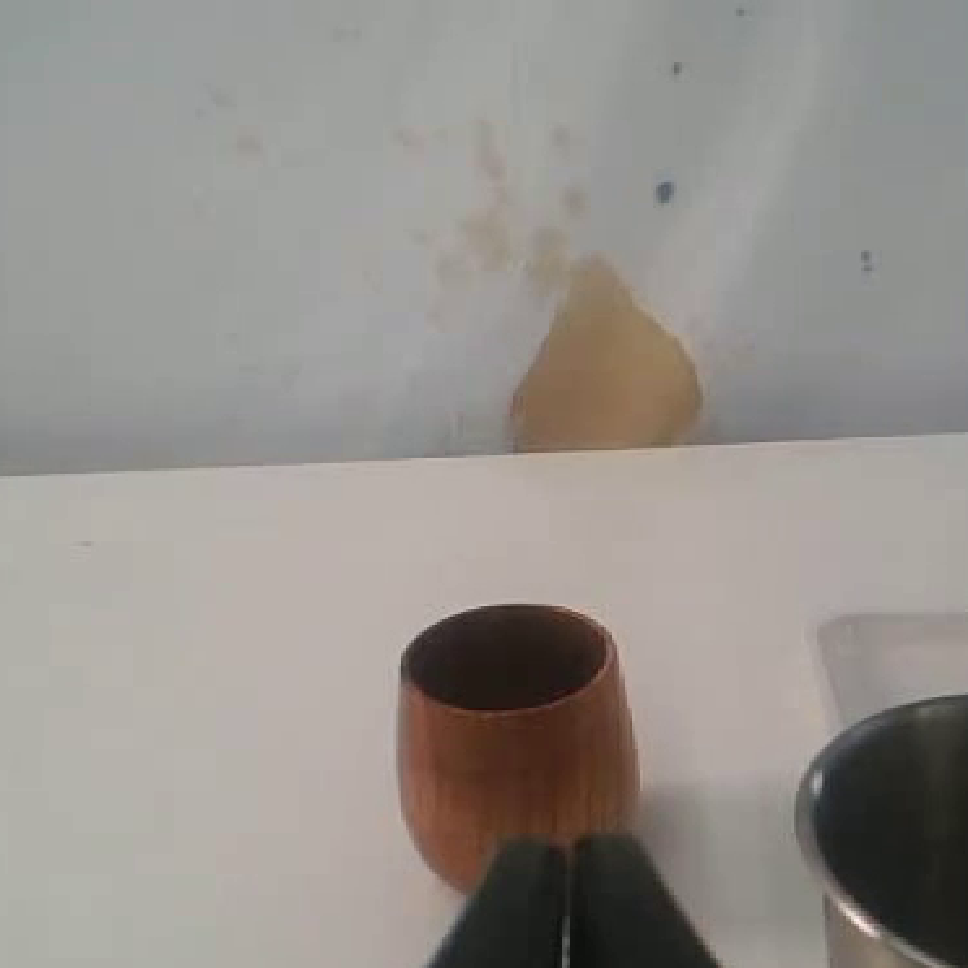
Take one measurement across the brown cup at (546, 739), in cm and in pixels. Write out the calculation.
Real size ≈ 7.0 cm
Edge pixels: (399, 760), (631, 727)
Size in pixels = √((631 - 399)² + (760 - 727)²) = 234 px
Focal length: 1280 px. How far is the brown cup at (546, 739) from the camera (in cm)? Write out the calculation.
Distance from the camera = focal length × real size / size in pixels = 1280 × 7.0 / 234 = 38.3 cm
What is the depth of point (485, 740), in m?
0.354
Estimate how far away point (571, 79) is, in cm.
62.0
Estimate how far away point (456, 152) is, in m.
0.638
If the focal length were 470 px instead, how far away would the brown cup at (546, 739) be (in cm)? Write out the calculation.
Distance from the camera = focal length × real size / size in pixels = 470 × 7.0 / 234 = 14.1 cm
